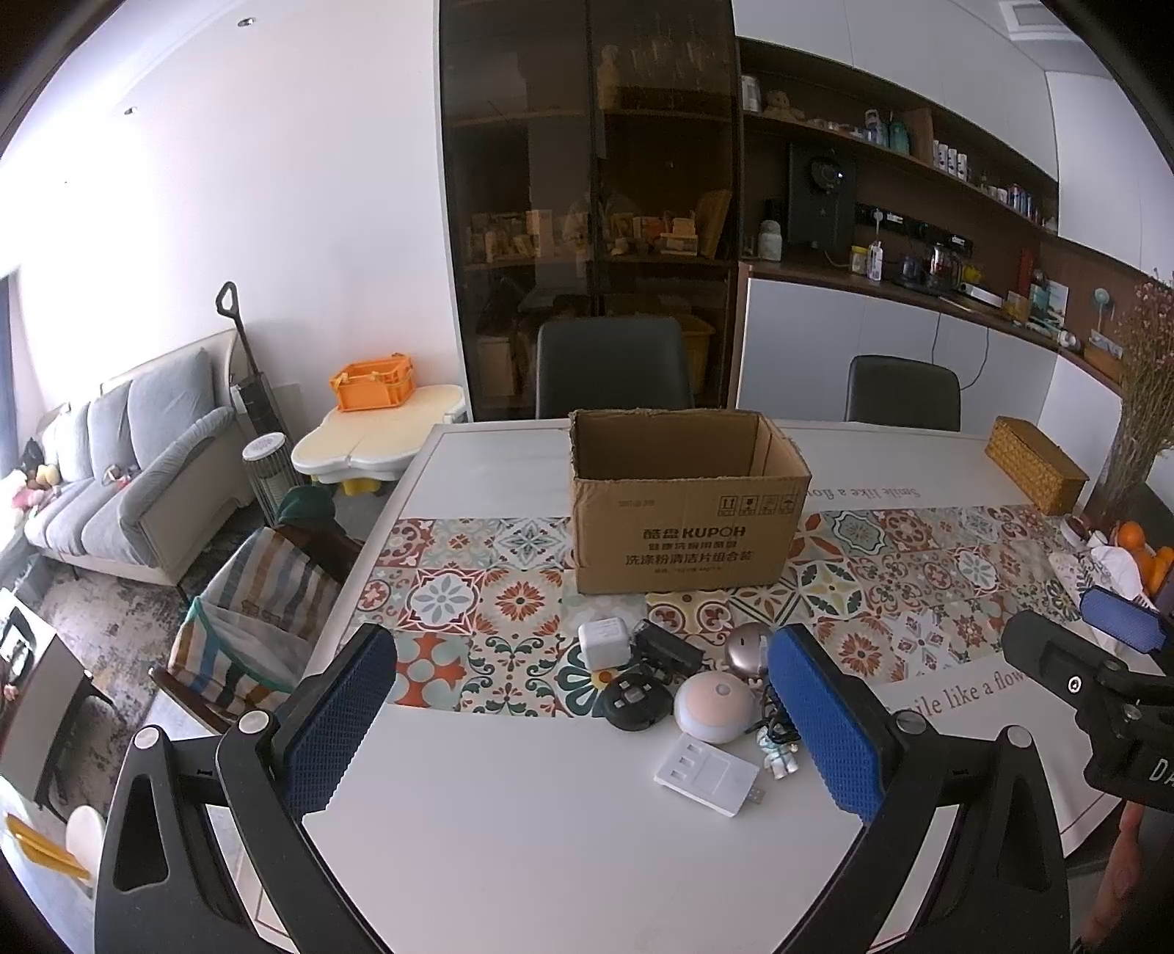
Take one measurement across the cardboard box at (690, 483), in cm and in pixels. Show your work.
Physical size: about 20.5 cm
Opposite edges: (689, 411), (692, 589)
Size in pixels = sqrt((692 - 689)^2 + (589 - 411)^2) = 178 px
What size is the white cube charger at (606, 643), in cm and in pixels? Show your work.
Physical size: about 4.4 cm
Opposite edges: (580, 647), (630, 640)
Size in pixels = sqrt((630 - 580)^2 + (647 - 640)^2) = 50 px
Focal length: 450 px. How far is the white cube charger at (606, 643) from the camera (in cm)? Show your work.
Distance = focal length * physical size / size in pixels = 450 * 4.4 / 50 = 39.6 cm
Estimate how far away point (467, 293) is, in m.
1.231
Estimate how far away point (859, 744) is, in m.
0.063
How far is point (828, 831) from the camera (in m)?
0.252
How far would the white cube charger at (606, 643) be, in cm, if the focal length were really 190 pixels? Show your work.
Distance = focal length * physical size / size in pixels = 190 * 4.4 / 50 = 16.7 cm
